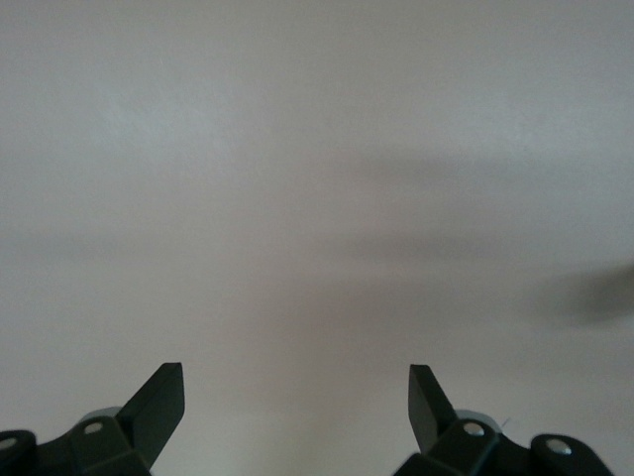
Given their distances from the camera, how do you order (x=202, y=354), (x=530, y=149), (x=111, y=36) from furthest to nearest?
(x=202, y=354), (x=530, y=149), (x=111, y=36)

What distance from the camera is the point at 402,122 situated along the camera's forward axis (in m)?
0.458

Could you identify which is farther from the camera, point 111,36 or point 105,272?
point 105,272

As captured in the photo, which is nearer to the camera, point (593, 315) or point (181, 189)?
point (181, 189)

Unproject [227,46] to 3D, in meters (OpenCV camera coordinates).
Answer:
(-0.104, -0.219, 0.427)

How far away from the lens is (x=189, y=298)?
497mm

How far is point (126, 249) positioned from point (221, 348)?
177 mm

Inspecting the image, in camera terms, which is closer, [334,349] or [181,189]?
[181,189]

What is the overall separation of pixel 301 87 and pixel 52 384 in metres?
0.510

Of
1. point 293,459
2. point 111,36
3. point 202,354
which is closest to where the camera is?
point 111,36

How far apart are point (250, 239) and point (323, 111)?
0.179 meters

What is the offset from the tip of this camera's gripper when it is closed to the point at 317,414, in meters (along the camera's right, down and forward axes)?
(0.007, 0.185, 0.386)

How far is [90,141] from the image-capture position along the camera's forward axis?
0.443 meters

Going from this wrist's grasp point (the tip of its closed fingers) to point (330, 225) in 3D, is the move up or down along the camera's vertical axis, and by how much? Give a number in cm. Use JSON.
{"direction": "up", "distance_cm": 8.3}

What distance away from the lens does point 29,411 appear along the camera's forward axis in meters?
0.524

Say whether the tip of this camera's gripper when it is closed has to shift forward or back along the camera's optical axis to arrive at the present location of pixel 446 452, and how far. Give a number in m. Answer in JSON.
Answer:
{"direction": "back", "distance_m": 0.070}

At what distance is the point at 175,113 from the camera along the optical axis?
1.448ft

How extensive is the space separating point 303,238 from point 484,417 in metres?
0.384

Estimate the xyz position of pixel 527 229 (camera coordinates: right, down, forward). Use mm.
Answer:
(272, -17, 500)

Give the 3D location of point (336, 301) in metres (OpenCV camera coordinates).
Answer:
(0.021, 0.079, 0.510)

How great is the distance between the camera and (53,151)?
1.456 ft

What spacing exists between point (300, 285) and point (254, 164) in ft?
0.538

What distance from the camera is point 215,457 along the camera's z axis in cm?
55.9

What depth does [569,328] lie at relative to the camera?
0.542m

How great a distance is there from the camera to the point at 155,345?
511mm

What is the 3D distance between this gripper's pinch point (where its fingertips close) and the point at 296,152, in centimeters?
34.1

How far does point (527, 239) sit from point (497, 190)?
0.080 metres
